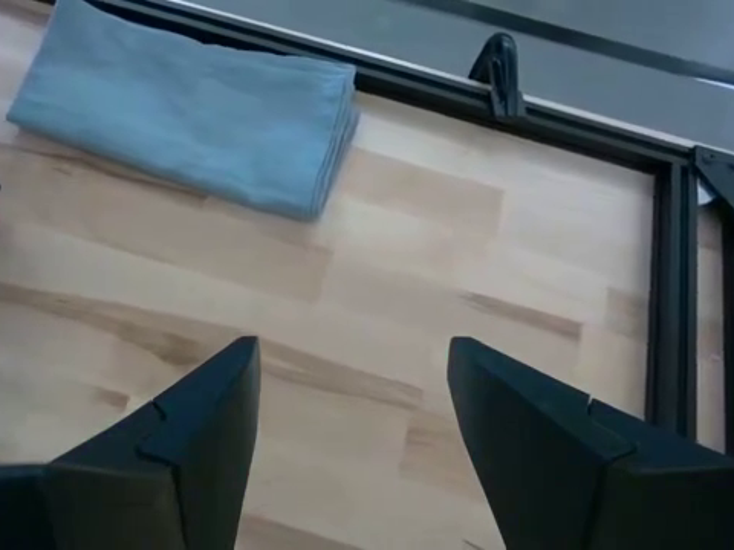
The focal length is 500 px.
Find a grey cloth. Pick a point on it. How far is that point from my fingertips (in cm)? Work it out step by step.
Where the fingertips would meet: pixel (367, 357), depth ≈ 10.9 cm
Grey cloth: pixel (188, 118), depth ≈ 37.8 cm
Forward = object depth − fingertip depth = 37.8 − 10.9 = 26.9 cm
Right of the fingertips ≈ -11.0 cm
Down from the fingertips ≈ -13.6 cm
Distance = √(forward² + right² + down²) = √(26.9² + (-11.0)² + (-13.6)²) = 32.1 cm
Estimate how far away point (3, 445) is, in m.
0.29
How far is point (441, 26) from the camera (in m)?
1.53
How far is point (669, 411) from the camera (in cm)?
32.4
